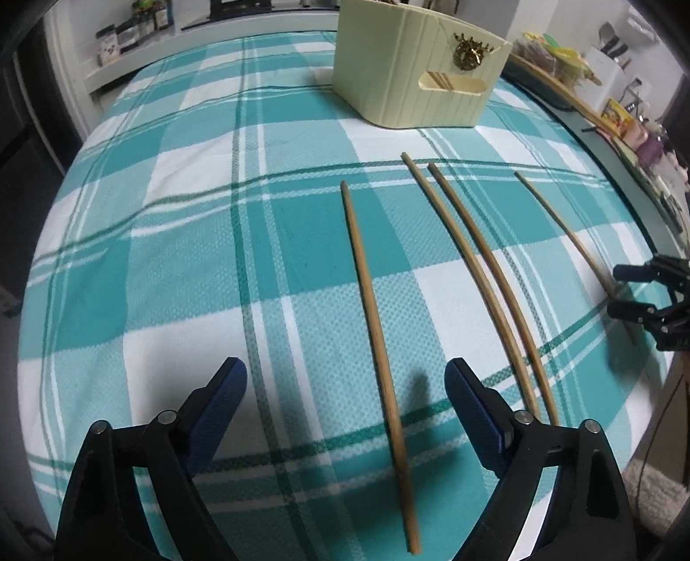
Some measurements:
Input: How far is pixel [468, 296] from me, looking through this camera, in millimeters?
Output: 155 millimeters
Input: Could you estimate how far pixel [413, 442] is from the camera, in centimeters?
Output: 11.4 centimeters
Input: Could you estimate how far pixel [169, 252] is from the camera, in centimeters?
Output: 14.6 centimeters
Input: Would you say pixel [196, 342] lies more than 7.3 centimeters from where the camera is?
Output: Yes
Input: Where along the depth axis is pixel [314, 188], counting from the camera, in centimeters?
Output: 18.2 centimeters
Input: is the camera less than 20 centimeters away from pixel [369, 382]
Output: Yes
